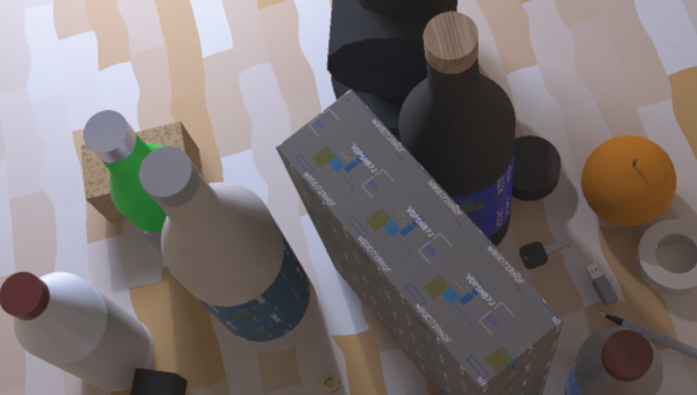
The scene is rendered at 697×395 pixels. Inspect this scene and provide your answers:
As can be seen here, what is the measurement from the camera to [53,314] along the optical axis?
0.679 meters

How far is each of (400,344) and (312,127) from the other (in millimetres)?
250

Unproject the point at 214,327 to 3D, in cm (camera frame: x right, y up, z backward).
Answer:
(-11.0, -10.7, -83.6)

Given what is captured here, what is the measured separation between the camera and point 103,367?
758mm

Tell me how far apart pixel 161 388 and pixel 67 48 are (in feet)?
1.152

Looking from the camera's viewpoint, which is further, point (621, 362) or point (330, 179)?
point (621, 362)

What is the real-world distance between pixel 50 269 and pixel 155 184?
0.360m

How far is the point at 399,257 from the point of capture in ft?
1.862

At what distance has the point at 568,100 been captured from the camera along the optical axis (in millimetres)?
866

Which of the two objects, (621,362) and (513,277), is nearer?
(513,277)

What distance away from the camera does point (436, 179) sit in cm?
67.0

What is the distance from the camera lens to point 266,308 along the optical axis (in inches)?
28.03

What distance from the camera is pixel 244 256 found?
0.637 m

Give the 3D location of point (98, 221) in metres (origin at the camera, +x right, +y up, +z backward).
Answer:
(-0.219, -0.021, -0.883)

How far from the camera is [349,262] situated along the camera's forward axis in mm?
690

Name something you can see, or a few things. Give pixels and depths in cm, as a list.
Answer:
- cube (157, 394): 78.8 cm
- key (540, 253): 82.0 cm
- bottle (230, 254): 62.9 cm
